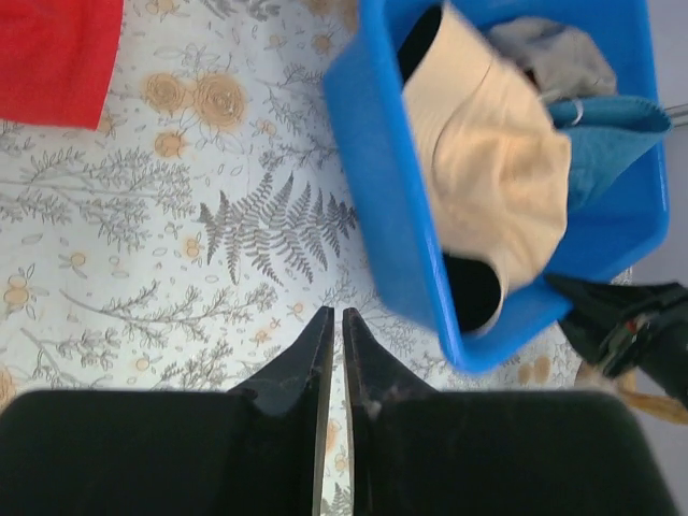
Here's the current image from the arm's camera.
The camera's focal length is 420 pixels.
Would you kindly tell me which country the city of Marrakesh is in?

Morocco

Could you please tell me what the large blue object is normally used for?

Holding or storing items

What depth would a depth sensor at the camera report for point (x=442, y=383)? Roughly is fine.

0.49 m

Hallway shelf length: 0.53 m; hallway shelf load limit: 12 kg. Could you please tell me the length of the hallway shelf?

0.53 m

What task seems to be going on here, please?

Sorting or collecting cloths in a bin

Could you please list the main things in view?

Blue bin, several cloths, patterned surface, black grippers

